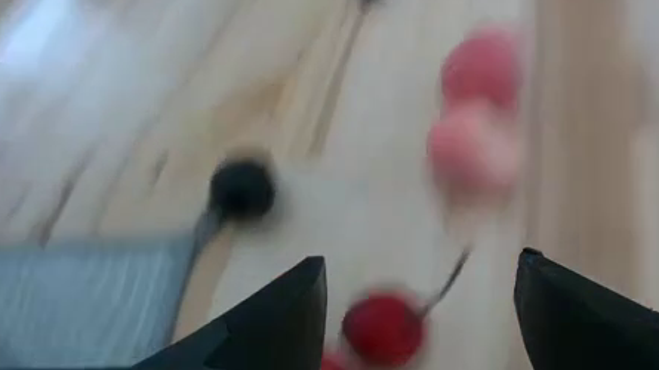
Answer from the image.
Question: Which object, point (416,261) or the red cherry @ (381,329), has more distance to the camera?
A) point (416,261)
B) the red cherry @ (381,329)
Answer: A) point (416,261)

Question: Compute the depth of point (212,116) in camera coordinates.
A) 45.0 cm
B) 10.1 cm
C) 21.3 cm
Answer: C) 21.3 cm

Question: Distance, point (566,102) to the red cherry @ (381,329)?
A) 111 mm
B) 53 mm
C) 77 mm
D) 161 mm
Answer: A) 111 mm

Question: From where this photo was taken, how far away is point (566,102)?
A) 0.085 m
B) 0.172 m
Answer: B) 0.172 m

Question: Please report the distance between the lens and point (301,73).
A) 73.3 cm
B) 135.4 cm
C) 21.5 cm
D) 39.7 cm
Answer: C) 21.5 cm

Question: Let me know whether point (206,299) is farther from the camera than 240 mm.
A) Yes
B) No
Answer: B) No

